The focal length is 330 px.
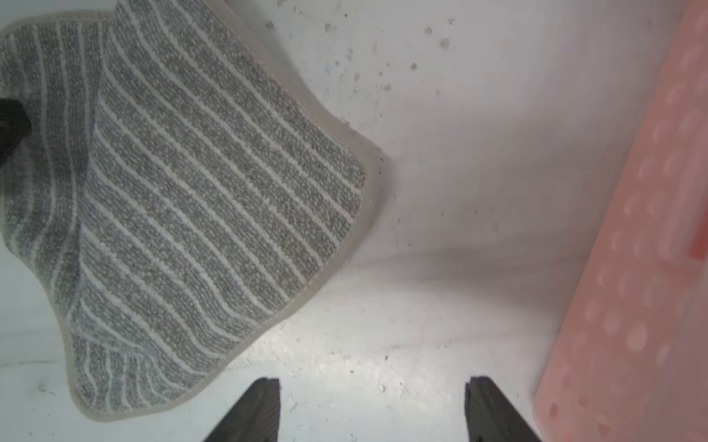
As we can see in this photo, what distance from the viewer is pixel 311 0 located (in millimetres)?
170

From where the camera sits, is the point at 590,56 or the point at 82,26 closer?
the point at 590,56

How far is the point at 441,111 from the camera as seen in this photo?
161mm

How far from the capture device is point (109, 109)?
189 mm

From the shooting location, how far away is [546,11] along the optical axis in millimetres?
150

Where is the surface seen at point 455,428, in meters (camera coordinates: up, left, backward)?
(-0.098, -0.052, -0.168)

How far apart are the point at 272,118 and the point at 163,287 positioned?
105mm

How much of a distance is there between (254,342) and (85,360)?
10.4 centimetres

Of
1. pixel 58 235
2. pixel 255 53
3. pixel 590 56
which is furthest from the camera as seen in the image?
pixel 58 235

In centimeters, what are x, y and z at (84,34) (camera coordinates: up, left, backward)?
(9.8, 15.0, -19.2)

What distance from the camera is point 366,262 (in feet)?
0.56

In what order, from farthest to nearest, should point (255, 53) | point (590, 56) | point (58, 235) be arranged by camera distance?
point (58, 235) > point (255, 53) > point (590, 56)

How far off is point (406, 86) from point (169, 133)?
5.03 inches

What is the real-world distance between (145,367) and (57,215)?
0.10 meters

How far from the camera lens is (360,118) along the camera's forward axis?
16.8 centimetres

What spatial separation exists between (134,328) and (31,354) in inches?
2.78

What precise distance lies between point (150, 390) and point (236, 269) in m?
0.08

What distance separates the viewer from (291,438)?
18.4 cm

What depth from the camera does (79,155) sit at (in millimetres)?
194

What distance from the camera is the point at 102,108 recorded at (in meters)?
0.19

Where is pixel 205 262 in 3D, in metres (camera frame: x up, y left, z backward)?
(-0.020, 0.079, -0.184)

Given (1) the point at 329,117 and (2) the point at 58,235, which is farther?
(2) the point at 58,235
